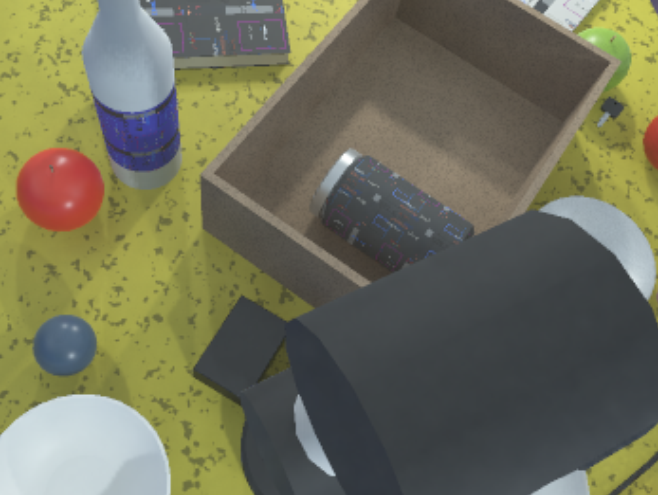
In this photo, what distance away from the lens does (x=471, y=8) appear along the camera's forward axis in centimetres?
82.8

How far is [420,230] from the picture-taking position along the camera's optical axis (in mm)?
705

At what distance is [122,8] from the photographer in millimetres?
550

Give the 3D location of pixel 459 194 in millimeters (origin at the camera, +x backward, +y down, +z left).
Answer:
(-824, -60, -146)

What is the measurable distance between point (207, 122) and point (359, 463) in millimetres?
597

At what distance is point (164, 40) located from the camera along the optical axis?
613 mm

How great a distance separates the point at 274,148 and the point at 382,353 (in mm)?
557

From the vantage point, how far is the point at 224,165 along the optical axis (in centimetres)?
67.7

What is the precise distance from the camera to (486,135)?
85.9 centimetres

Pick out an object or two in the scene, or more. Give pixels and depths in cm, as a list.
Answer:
- book [217, 14]: 84.9 cm
- bottle [131, 74]: 59.8 cm

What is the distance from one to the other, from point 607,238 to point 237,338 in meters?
0.429

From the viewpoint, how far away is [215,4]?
854 millimetres

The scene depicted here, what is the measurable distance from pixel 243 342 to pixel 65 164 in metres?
0.241

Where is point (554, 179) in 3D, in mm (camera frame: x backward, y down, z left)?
(-853, -79, -260)

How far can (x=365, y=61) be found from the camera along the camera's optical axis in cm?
87.7
